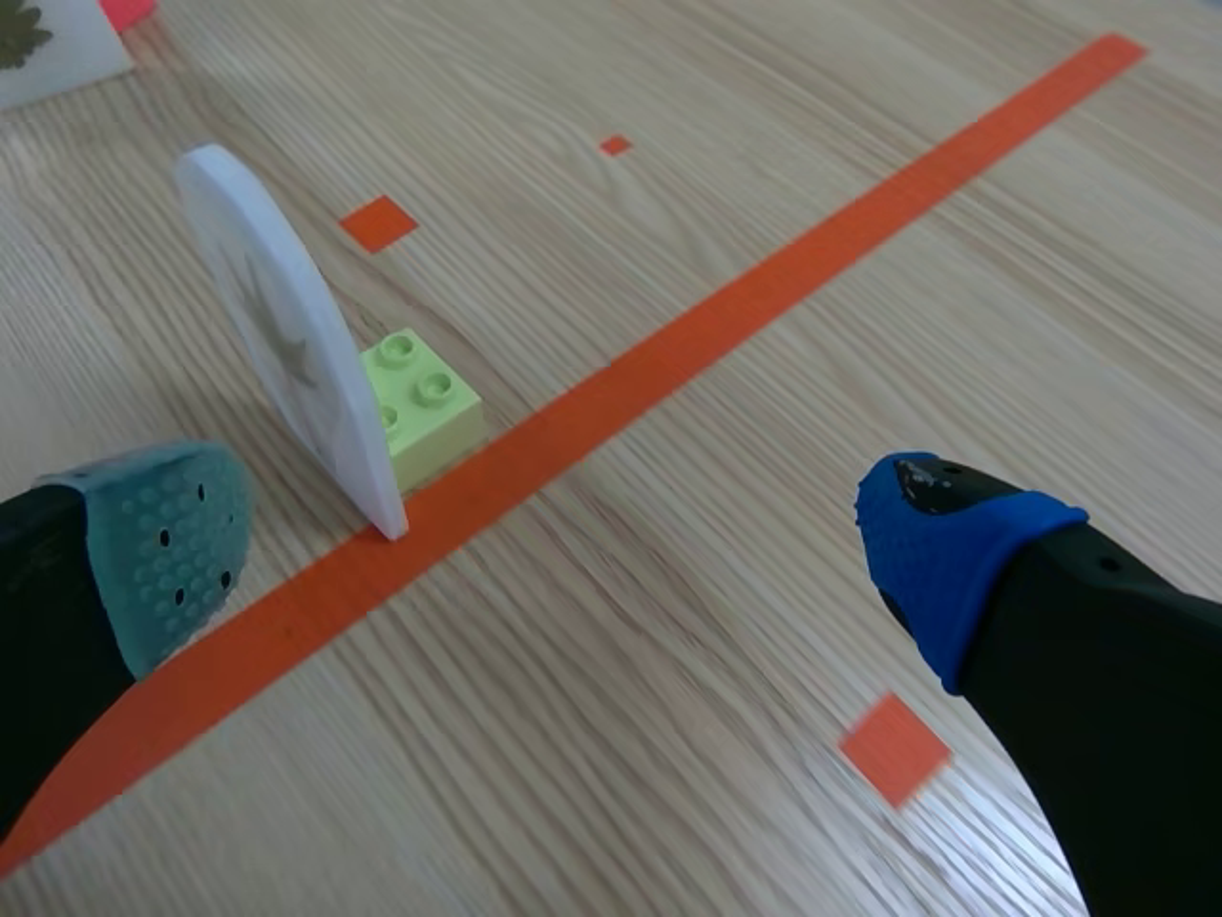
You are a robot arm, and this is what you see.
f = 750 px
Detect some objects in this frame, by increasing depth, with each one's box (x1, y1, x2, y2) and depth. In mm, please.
- white card: [176, 145, 407, 539], 145 mm
- light green toy brick: [361, 329, 487, 493], 190 mm

